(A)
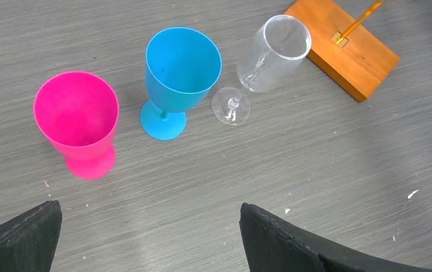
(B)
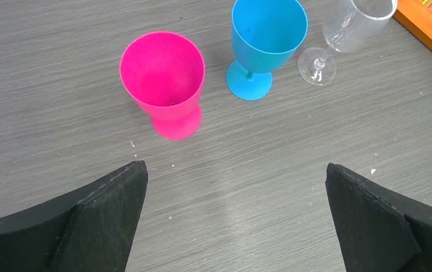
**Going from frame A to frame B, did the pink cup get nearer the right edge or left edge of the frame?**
Right edge.

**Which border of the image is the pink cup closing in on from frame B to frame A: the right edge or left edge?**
Left edge.

